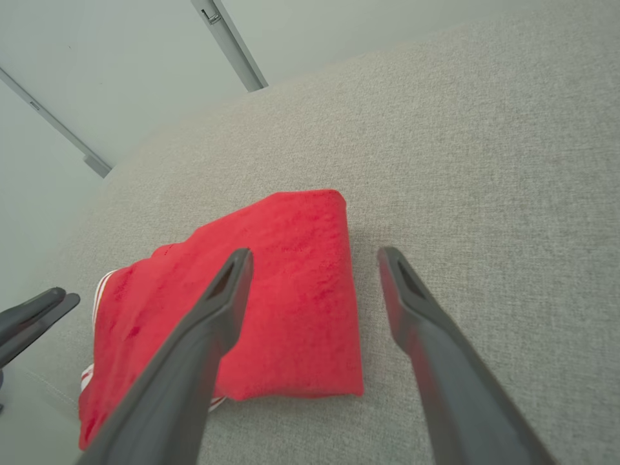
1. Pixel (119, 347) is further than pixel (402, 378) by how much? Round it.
4 cm
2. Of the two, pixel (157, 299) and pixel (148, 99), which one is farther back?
pixel (148, 99)
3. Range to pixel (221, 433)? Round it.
19 cm
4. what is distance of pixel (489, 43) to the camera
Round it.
25 cm
